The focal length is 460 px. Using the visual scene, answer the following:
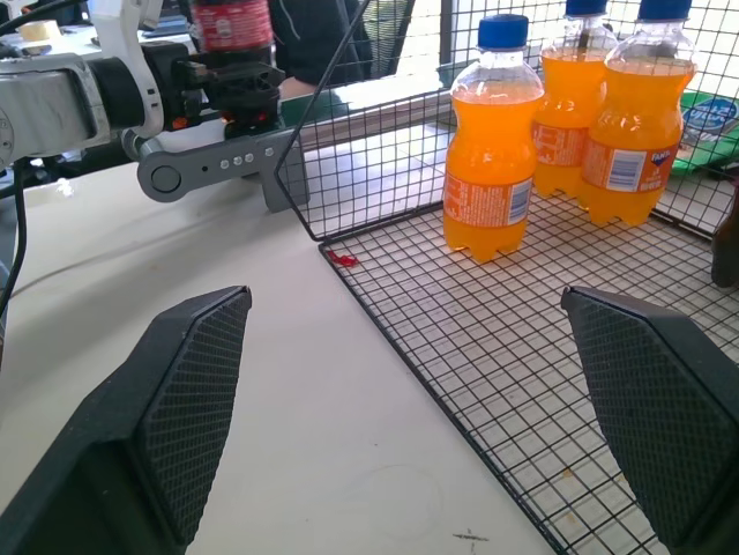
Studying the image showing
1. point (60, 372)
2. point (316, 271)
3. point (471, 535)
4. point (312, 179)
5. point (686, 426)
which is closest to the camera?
point (686, 426)

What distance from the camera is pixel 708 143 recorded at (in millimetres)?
448

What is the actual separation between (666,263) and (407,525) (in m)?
0.263

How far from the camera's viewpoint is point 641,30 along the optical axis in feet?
0.990

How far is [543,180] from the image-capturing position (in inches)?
15.85

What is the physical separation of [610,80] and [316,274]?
251mm

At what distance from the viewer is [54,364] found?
289mm

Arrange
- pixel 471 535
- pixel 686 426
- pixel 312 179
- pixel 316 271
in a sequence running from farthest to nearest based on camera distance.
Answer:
1. pixel 312 179
2. pixel 316 271
3. pixel 471 535
4. pixel 686 426

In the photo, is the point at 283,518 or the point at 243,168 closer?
the point at 283,518

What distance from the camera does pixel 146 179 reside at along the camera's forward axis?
1.184 feet

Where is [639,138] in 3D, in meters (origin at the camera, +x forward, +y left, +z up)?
(0.322, -0.197, 0.099)

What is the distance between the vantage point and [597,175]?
34.9 cm

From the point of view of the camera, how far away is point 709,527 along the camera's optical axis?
0.204ft

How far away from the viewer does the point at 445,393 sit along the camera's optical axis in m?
0.248

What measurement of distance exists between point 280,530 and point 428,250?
23.0cm

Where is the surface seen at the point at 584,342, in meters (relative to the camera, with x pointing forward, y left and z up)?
(0.093, -0.045, -0.014)

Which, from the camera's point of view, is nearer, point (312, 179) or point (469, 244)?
point (469, 244)

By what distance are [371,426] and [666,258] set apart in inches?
9.91

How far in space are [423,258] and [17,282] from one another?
1.087 feet

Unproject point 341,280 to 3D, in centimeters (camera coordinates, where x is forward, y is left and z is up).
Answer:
(33.9, 1.7, -0.3)

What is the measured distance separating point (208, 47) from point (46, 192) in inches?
11.44

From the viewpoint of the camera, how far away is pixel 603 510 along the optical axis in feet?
0.631

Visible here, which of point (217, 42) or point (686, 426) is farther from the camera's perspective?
point (217, 42)
